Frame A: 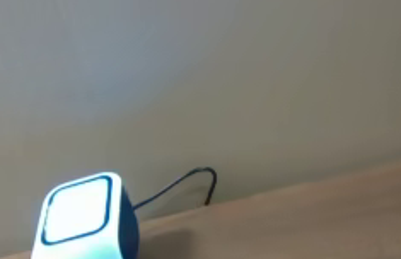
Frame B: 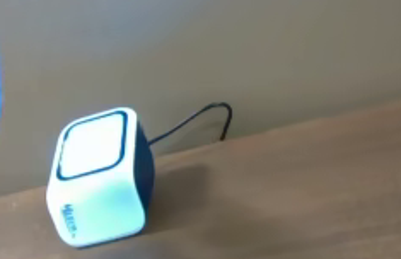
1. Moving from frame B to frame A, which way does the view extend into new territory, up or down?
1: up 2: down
1
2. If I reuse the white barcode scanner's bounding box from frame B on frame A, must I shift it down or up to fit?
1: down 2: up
1
